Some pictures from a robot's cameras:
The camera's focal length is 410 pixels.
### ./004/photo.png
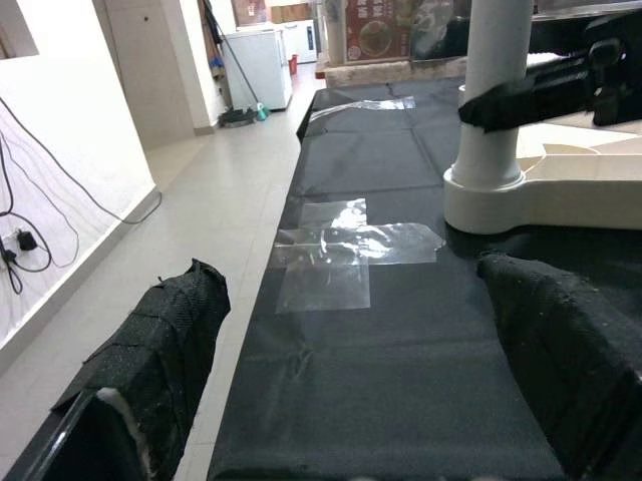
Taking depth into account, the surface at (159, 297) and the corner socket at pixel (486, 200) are 0.258 metres apart.
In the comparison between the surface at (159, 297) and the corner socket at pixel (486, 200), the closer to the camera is the surface at (159, 297).
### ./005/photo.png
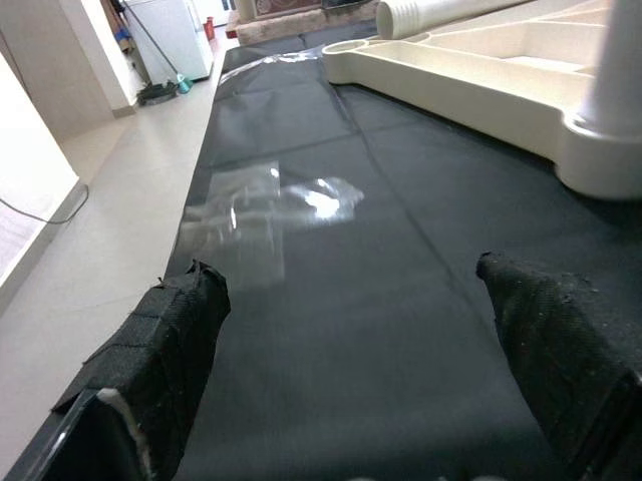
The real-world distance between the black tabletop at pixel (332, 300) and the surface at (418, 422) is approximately 0.069 metres.
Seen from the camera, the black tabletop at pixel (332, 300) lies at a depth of 0.190 metres.
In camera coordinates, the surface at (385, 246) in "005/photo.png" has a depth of 0.216 metres.
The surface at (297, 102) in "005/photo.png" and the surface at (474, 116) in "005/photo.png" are 0.202 metres apart.
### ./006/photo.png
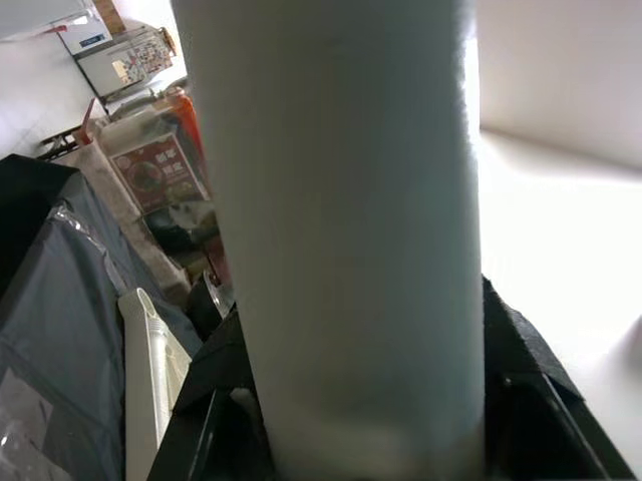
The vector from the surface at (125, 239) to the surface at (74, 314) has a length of 0.440 metres.
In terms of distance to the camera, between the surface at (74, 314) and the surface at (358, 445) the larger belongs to the surface at (74, 314).
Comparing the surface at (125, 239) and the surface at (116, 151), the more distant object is the surface at (116, 151).
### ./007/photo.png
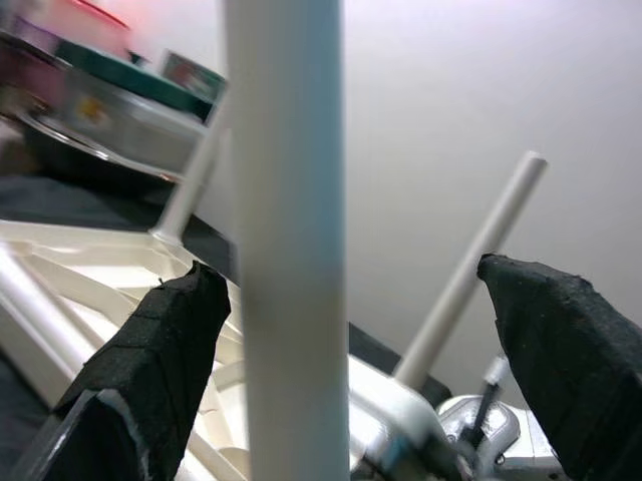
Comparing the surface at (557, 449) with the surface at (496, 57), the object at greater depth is the surface at (496, 57).
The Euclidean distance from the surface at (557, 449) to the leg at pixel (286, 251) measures 0.065 metres.
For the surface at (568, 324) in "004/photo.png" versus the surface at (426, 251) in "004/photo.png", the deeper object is the surface at (426, 251) in "004/photo.png".
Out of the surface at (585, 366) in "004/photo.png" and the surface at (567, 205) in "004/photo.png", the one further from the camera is the surface at (567, 205) in "004/photo.png".
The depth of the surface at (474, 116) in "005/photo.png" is 0.316 metres.
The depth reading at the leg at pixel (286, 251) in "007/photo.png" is 0.090 metres.
